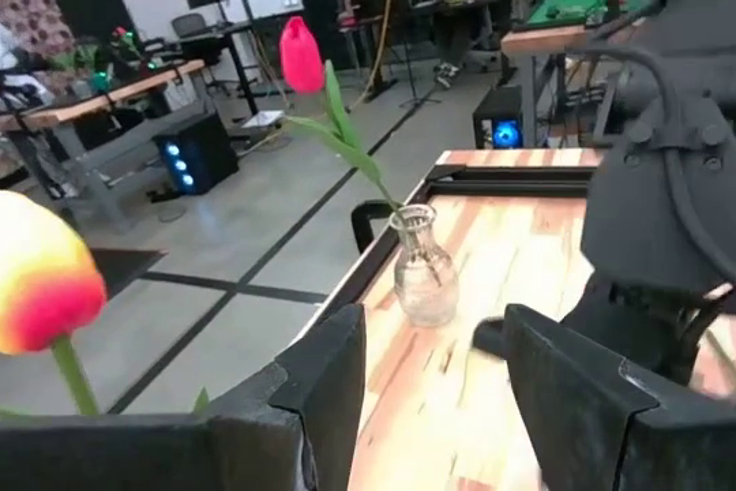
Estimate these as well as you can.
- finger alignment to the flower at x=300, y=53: left 78 millimetres, up 80 millimetres
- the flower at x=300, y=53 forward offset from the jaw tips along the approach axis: 244 millimetres
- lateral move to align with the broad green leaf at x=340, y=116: left 55 millimetres
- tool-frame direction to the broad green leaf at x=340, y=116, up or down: up
